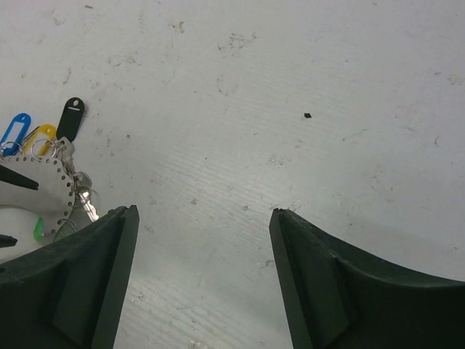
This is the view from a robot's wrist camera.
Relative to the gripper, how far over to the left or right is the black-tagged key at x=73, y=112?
Centering the tool tip on the black-tagged key at x=73, y=112 calls for a sideways translation of 13.4 centimeters left.
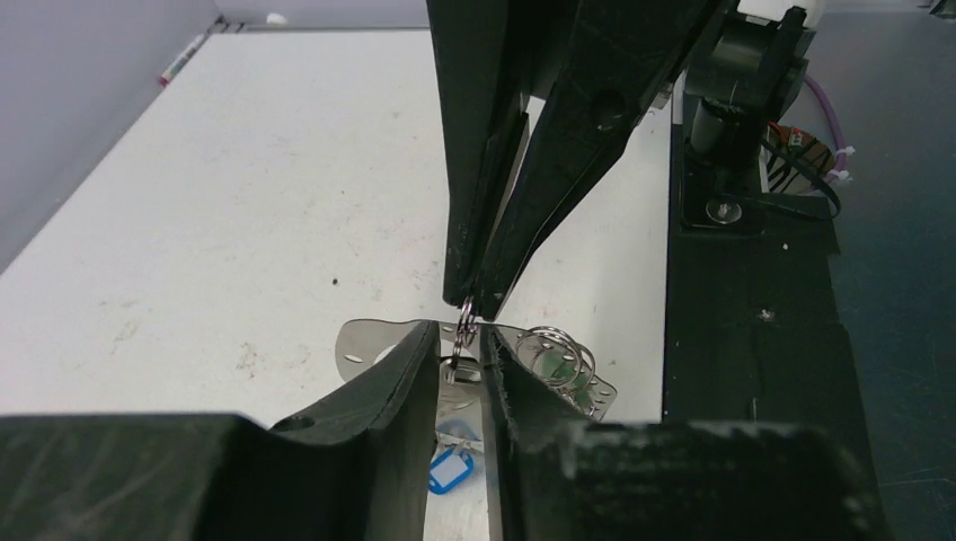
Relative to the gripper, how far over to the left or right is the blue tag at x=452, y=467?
Centering the tool tip on the blue tag at x=452, y=467 calls for a sideways translation of 1.2 centimeters left.
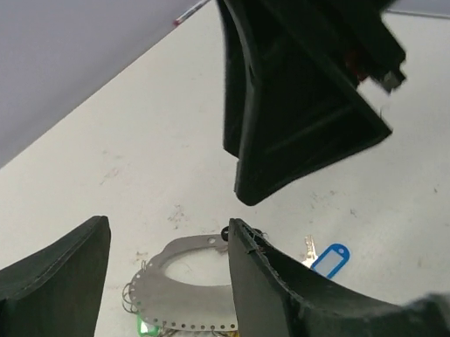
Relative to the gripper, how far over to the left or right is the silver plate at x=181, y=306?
Centering the tool tip on the silver plate calls for a sideways translation of 0.5 centimeters right.
